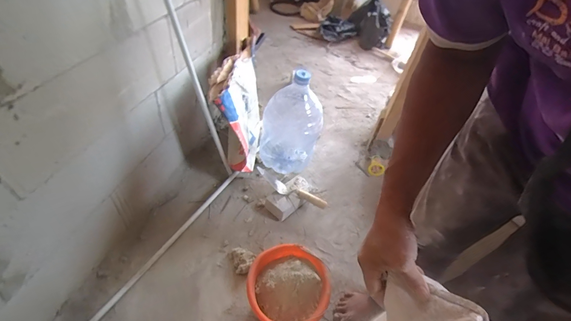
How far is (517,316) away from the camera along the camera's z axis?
44.6 cm

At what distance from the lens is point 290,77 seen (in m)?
1.748

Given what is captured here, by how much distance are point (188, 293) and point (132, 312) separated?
0.155 metres

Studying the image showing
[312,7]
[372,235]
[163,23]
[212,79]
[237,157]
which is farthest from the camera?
[312,7]

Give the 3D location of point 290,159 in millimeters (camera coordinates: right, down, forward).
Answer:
(21, -5, 1212)

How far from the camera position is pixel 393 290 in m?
0.387

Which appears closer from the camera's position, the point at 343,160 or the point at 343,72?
the point at 343,160

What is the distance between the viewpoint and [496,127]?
0.479 metres

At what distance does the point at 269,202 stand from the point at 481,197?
75.5 centimetres

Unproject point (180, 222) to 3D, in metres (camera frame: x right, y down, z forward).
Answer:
(-0.404, 0.236, 1.136)

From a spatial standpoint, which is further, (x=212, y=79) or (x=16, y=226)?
(x=212, y=79)

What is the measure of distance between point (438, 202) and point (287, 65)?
60.18 inches

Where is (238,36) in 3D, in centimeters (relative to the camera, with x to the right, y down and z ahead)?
(-18.6, -49.5, 118.4)

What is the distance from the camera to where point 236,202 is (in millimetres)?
1162

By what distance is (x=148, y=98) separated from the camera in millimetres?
895

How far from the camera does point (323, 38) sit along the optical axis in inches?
80.88

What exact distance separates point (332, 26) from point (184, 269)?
1814mm

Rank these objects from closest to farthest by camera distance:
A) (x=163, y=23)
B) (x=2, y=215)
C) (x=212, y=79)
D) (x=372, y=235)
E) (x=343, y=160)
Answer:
(x=372, y=235), (x=2, y=215), (x=163, y=23), (x=212, y=79), (x=343, y=160)

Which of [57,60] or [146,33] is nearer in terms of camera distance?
[57,60]

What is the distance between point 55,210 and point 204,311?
0.480 metres

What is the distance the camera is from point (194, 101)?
1167mm

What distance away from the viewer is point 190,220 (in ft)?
3.552

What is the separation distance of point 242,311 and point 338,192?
59.4 cm
